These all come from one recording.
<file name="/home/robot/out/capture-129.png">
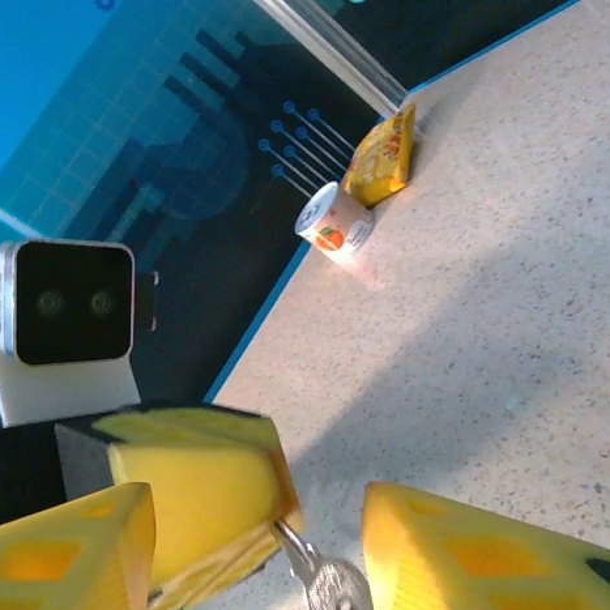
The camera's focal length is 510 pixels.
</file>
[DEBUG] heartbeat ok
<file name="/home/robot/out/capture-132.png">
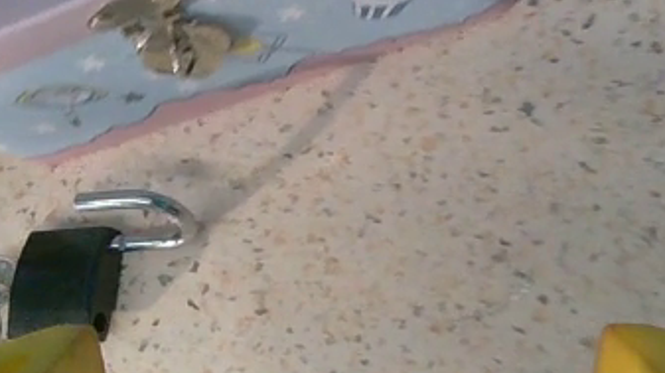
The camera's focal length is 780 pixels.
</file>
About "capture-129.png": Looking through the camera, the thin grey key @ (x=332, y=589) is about 100 mm away.
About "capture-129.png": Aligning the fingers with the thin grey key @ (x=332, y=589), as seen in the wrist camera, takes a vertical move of 20 mm down.
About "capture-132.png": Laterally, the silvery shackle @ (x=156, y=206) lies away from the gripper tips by 49 mm to the left.
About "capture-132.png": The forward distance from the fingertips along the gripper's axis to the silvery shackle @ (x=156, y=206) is 100 mm.
